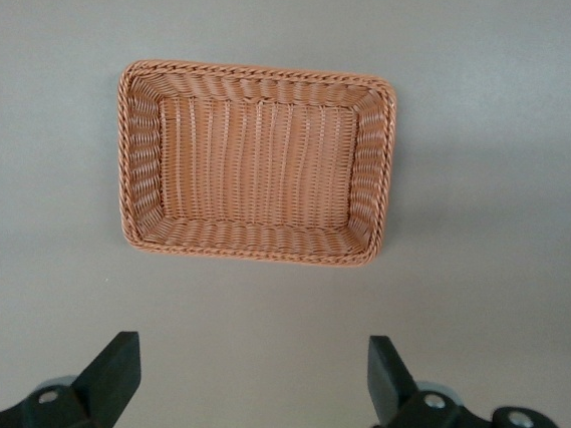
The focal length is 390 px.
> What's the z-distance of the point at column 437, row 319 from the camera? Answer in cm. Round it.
61 centimeters
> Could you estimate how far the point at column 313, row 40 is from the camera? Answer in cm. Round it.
52 centimeters
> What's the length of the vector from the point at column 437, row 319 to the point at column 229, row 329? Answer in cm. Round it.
32 centimeters
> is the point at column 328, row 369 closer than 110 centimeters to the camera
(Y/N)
Y
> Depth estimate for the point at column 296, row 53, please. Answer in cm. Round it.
52 centimeters
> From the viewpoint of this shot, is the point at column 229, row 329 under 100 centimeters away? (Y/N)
Y
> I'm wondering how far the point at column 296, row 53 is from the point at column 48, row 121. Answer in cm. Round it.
36 centimeters
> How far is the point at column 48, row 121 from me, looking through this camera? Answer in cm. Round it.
54 centimeters
